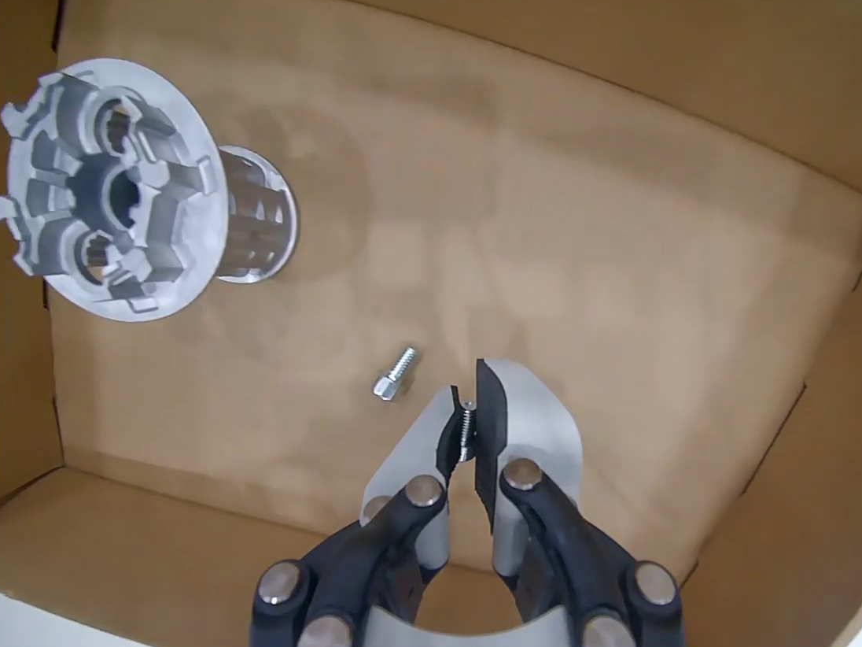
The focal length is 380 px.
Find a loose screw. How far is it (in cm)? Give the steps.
Position in the image: (394, 374)
Edges: (379, 398), (414, 349)
Size in the image = sqrt((414 - 379)^2 + (398 - 349)^2) = 60 px
Real size: about 2.4 cm
Distance = focal length * real size / size in the image = 380 * 2.4 / 60 = 15.2 cm
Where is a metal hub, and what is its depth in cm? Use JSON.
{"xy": [111, 187], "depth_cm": 8.3}
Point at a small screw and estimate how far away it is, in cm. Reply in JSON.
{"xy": [465, 437], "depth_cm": 11.1}
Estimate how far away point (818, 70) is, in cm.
8.3
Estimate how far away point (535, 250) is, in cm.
14.2
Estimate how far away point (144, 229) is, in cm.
8.6
